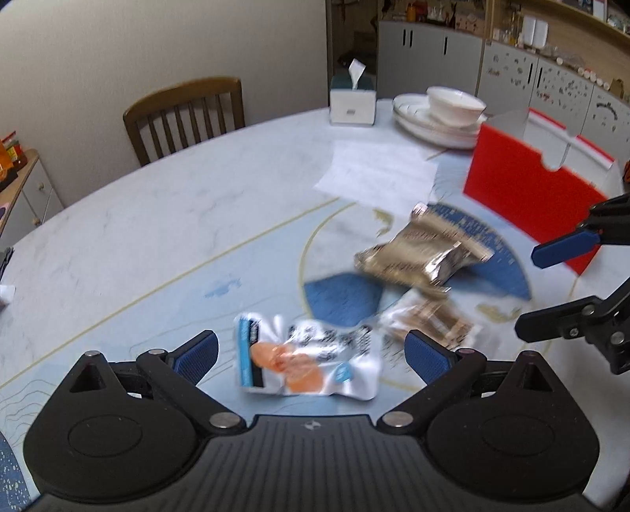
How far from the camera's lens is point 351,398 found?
197 mm

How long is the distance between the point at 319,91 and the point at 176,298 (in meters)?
1.328

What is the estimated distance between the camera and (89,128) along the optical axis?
75.2 centimetres

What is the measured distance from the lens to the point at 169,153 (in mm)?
1014

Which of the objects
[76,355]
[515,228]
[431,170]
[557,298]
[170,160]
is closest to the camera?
[76,355]

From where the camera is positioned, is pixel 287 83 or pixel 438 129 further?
pixel 287 83

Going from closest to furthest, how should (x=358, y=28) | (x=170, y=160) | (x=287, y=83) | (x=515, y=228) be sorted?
(x=515, y=228) → (x=170, y=160) → (x=287, y=83) → (x=358, y=28)

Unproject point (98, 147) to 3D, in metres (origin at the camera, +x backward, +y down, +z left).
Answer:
(-0.816, -0.424, 0.786)

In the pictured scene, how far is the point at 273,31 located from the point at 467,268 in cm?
120.5

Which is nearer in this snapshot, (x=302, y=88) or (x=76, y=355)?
(x=76, y=355)

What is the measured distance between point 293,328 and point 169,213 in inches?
9.59

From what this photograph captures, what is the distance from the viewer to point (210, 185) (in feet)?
1.292

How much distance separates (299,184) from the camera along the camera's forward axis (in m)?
0.383

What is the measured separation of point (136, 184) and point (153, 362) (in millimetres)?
441

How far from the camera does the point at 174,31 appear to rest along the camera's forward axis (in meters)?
0.722

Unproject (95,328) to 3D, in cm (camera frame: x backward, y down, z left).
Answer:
(-23.7, 6.7, 22.2)

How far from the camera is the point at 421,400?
68 mm

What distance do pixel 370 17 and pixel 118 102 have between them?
2.379m

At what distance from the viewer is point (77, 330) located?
9.19 inches

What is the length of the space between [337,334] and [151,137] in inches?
42.39

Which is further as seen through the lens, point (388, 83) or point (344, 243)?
point (388, 83)

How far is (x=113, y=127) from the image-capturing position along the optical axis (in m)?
0.814

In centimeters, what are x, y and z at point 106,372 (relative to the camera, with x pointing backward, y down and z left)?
(-7.3, 3.5, 6.5)
